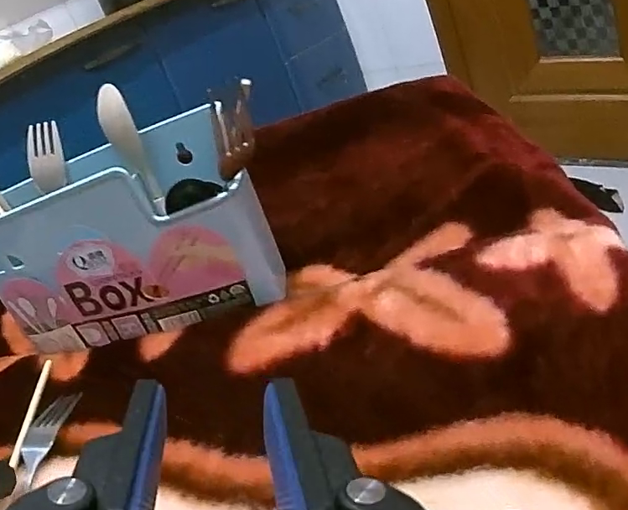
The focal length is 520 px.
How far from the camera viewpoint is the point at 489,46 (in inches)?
54.23

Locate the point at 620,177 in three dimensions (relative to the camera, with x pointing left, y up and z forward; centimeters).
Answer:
(-91.4, 22.4, 131.1)

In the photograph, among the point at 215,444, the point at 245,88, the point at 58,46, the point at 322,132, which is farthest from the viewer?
the point at 58,46

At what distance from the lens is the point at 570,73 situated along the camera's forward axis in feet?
4.24

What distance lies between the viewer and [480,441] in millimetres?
176

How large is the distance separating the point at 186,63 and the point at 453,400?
3.398 feet

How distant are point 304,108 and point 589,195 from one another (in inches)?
32.96

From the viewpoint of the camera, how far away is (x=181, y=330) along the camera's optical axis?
0.971 ft

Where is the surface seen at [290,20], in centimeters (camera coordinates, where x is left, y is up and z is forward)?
(4.3, 64.9, 132.8)

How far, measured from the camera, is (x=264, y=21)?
1.24m

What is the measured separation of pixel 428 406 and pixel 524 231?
13.4 cm

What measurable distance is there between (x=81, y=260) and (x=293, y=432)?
224 millimetres

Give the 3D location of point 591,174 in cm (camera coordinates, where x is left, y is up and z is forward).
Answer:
(-84.3, 23.7, 137.0)

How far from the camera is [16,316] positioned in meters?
0.31

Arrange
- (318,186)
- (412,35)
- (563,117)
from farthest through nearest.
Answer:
(412,35) → (563,117) → (318,186)

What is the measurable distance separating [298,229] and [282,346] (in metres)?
0.12

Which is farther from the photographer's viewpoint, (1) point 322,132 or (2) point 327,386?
(1) point 322,132

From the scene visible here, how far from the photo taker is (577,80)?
1.29 metres

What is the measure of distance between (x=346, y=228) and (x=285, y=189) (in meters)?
0.09

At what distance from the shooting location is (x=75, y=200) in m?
0.26

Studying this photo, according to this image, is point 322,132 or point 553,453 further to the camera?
point 322,132

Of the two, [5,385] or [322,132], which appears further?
[322,132]

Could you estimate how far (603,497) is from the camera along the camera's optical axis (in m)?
0.14
